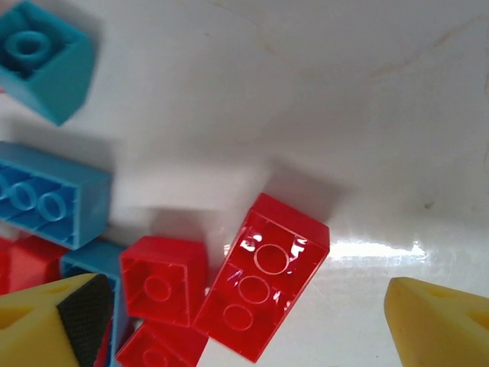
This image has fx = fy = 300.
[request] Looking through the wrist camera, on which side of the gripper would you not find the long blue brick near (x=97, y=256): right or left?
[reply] right
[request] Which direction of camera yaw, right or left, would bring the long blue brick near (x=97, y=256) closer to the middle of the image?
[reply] left
